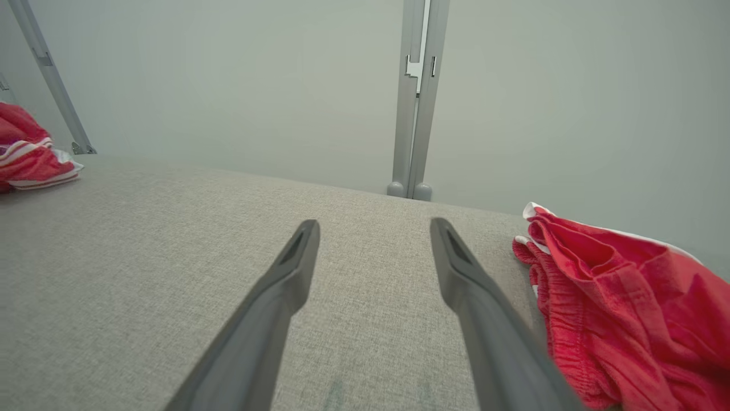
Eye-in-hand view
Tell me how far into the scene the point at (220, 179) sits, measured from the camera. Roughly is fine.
14 inches
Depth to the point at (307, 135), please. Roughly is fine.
23 inches
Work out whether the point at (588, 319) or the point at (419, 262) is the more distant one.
the point at (419, 262)
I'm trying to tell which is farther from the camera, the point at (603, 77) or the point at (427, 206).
the point at (603, 77)
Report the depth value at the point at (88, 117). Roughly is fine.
27 inches
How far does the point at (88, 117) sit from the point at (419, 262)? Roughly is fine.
37 inches
